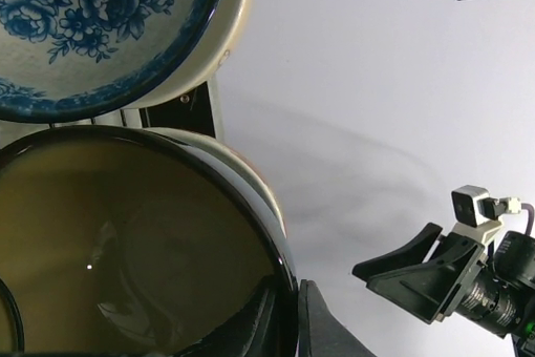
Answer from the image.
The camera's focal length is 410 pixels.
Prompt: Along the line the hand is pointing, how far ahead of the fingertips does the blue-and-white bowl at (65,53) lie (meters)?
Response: 0.065 meters more.

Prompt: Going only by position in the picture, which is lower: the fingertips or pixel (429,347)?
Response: In the picture, pixel (429,347) appears lower than the fingertips.

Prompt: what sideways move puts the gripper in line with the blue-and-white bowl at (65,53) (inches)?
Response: It's 3.3 inches left.

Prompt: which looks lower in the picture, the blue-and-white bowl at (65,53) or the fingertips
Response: In the picture, the fingertips appear lower than the blue-and-white bowl at (65,53).

